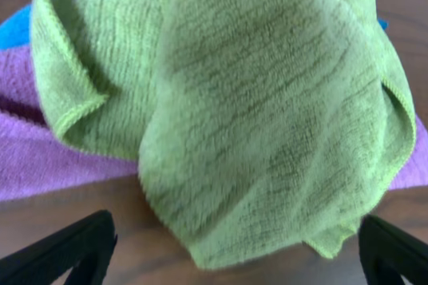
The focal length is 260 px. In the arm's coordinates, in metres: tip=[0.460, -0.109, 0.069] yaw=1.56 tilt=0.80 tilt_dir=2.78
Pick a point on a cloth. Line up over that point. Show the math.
Cloth: pixel (261, 117)
Spot straight below the gripper: (194, 230)
Offset right in the image ≈ 0.010 m
Offset up in the image ≈ 0.047 m
Image right, in the arm's axes = (cos(yaw), sin(yaw)) = (cos(1.56), sin(1.56)) = (0.011, 1.000)
Image up, in the arm's axes = (-sin(yaw), cos(yaw)) = (-1.000, 0.011)
Move = offset right * image right + offset up * image up = 0.010 * (0.011, 1.000) + 0.047 * (-1.000, 0.011) = (-0.047, 0.011) m
New position = tip + move = (0.460, -0.109) + (-0.047, 0.011) = (0.413, -0.098) m
Length of the move = sqrt((-0.047)^2 + 0.011^2) = 0.048 m
Already lined up (within 0.02 m)? 0.048 >= 0.02, so no
